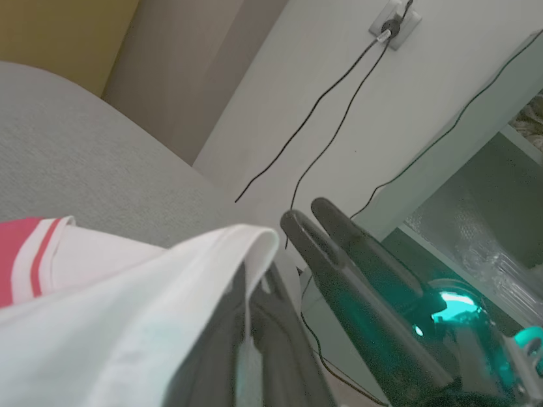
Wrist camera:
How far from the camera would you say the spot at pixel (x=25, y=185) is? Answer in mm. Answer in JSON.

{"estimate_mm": 234}

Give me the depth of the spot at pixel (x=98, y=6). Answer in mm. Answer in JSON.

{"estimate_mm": 576}

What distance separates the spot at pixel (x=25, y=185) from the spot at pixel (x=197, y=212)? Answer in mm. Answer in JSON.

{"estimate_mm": 178}

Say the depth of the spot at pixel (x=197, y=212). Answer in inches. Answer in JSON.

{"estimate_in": 14.7}

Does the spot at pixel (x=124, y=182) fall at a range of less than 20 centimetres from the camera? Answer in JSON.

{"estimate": false}

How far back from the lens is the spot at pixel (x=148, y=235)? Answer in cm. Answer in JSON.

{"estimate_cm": 28.6}

